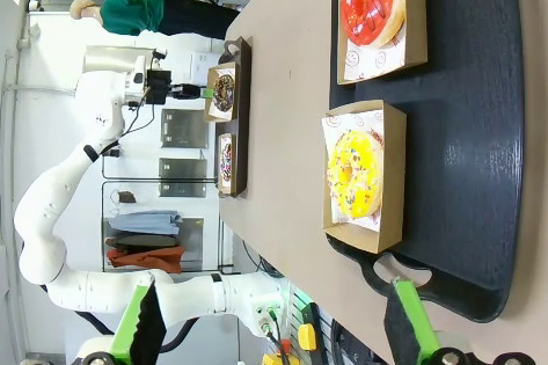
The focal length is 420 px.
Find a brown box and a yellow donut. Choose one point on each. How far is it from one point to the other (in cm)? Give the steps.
Brown box: at (367, 240), depth ~ 39.9 cm
Yellow donut: at (357, 159), depth ~ 41.3 cm
Gap across the image ~ 8.0 cm
Depth gap = 41.3 - 39.9 = 1.4 cm
Distance = sqrt(gap across the image**2 + depth gap**2) = sqrt(8.0**2 + 1.4**2) = 8.1 cm
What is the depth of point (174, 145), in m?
4.351
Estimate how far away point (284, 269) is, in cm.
71.5
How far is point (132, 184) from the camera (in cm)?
421.0
